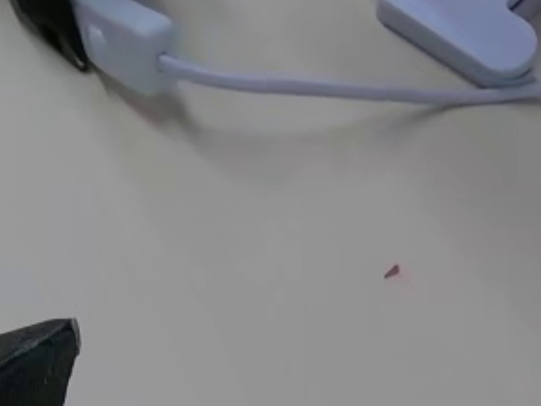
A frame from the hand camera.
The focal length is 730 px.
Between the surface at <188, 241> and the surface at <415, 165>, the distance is 8.8 cm.
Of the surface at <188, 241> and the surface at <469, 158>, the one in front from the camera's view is the surface at <188, 241>.
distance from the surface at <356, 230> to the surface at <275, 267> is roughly 3.2 cm
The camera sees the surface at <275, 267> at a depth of 22.8 cm.
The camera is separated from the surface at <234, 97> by 27.6 cm.
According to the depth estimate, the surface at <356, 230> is 24.2 cm from the camera.
